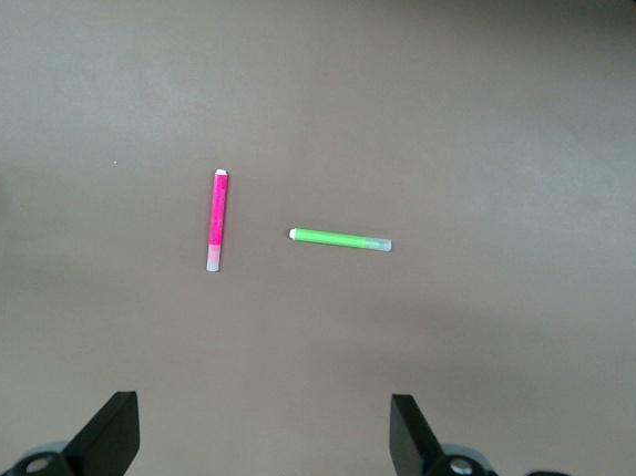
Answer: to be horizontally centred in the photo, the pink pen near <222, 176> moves right.
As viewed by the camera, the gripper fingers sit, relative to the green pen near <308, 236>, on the left.
